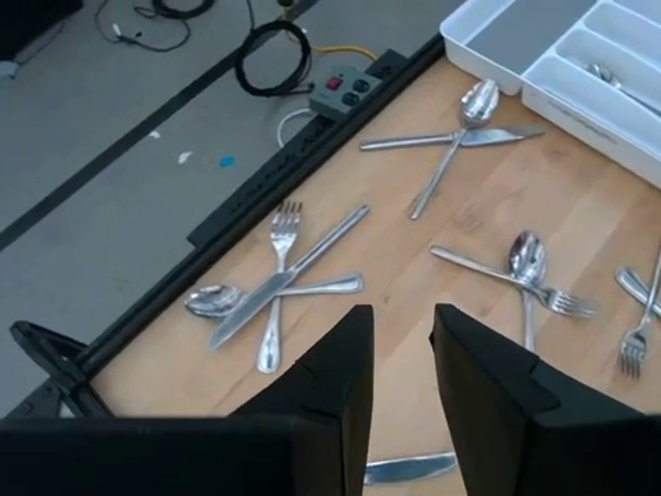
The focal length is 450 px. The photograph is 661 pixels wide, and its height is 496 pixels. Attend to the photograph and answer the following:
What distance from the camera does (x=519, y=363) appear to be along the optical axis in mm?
72

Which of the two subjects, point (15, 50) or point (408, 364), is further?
point (15, 50)

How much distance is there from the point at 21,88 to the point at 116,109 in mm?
497

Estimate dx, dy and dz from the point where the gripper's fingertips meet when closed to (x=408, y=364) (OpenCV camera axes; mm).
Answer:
(58, 93, 321)

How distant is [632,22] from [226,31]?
181.2cm

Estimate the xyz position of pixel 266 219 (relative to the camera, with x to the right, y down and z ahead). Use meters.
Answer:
(-0.072, -0.032, 0.517)

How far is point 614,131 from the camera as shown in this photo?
45.7cm

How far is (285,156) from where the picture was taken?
0.899 m

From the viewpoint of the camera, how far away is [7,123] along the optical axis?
1.942 m

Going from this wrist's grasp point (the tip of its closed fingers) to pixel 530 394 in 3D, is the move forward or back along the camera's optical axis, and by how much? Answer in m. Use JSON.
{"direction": "back", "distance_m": 0.046}

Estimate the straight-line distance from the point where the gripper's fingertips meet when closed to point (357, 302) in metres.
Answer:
0.356

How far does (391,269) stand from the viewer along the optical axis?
472mm

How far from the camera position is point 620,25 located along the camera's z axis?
525mm

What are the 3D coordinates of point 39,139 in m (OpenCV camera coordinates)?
(-1.167, -0.435, 1.877)

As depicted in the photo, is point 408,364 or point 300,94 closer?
point 408,364

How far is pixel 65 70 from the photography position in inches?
79.78

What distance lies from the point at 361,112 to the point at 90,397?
0.425 metres

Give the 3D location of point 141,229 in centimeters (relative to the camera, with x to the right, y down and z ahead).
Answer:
(-66.2, -6.5, 161.8)

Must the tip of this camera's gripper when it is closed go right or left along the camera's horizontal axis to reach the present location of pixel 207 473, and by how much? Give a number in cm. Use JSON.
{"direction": "left", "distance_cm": 2.8}

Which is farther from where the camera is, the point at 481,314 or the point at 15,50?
the point at 15,50

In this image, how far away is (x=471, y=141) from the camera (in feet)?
1.706

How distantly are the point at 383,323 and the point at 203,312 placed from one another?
18.6 centimetres

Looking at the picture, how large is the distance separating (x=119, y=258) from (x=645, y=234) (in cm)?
155.2

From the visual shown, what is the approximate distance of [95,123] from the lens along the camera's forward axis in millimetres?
1868

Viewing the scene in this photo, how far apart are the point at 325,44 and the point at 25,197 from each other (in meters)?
1.310

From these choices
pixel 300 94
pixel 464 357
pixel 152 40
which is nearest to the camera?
pixel 464 357

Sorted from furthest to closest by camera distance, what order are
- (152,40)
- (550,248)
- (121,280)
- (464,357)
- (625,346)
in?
(152,40), (121,280), (550,248), (625,346), (464,357)
